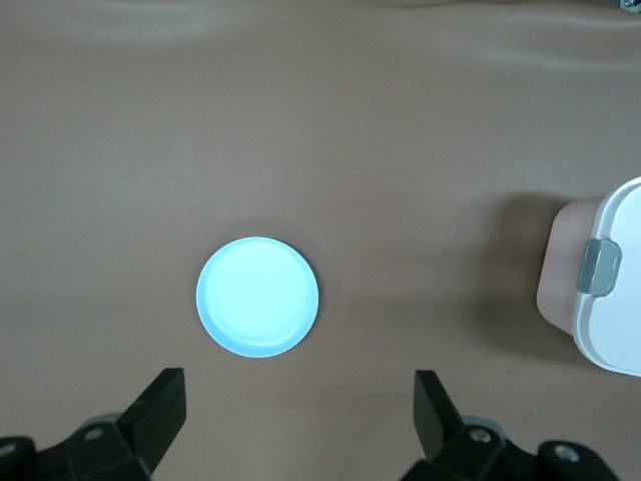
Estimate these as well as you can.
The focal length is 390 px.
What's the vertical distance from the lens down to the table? It's 60.1 cm up.
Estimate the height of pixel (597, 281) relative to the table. It's 15.7 cm up.
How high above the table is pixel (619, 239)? It's 15.4 cm up.
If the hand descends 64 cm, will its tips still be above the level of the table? no
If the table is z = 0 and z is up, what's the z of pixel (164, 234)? Its height is 0.0 cm.
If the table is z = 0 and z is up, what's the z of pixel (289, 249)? It's 1.6 cm up.
